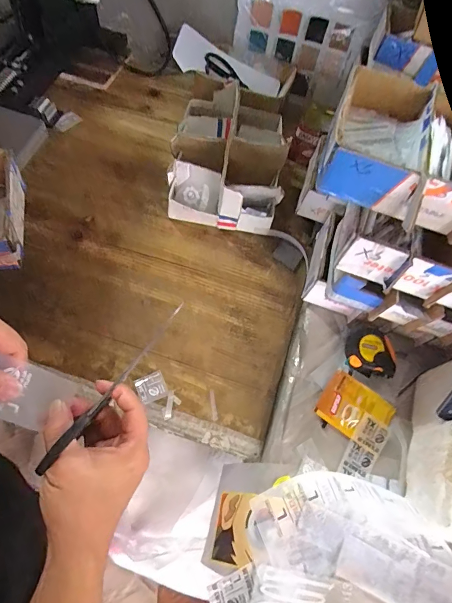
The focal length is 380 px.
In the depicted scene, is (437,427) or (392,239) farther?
(437,427)

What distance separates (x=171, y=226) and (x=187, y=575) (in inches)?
34.37

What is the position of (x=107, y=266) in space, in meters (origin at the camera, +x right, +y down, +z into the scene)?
(-0.220, -0.064, 0.702)

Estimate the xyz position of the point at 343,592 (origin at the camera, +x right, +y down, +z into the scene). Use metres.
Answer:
(0.156, 0.385, 0.501)

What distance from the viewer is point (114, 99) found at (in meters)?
0.925

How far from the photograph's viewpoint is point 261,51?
0.885 m

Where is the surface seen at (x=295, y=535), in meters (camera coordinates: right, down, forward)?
(0.095, 0.321, 0.520)

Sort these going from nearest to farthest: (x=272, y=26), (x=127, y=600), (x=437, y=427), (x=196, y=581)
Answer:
(x=437, y=427) → (x=272, y=26) → (x=196, y=581) → (x=127, y=600)

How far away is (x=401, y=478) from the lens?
1.874ft

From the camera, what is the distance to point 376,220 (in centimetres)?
50.3

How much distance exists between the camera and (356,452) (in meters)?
0.580

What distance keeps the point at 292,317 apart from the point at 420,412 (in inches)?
10.09

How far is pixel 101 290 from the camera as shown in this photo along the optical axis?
679mm

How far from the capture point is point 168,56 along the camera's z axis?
949 mm

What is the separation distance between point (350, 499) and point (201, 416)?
9.64 inches

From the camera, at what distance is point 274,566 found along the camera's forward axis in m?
0.498

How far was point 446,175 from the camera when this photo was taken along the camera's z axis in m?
0.426

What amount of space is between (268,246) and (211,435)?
376 millimetres

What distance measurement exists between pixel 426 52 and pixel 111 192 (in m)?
0.629

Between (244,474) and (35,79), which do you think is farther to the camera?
(35,79)

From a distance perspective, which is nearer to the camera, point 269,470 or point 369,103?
point 369,103

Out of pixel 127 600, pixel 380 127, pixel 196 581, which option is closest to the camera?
pixel 380 127

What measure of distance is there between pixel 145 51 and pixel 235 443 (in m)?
1.005
